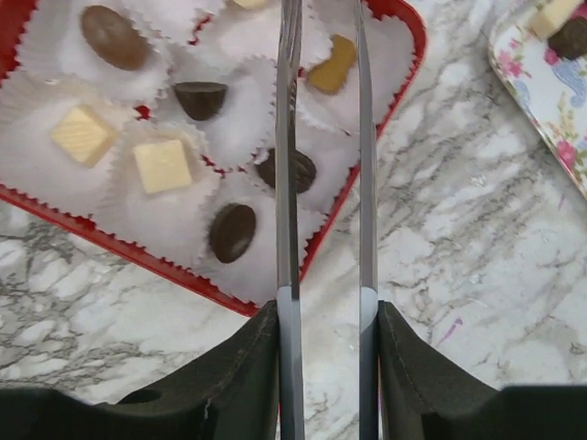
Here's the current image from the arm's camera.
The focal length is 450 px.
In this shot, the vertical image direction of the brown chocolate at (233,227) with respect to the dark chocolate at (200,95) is down.
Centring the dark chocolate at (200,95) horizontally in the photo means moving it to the right.
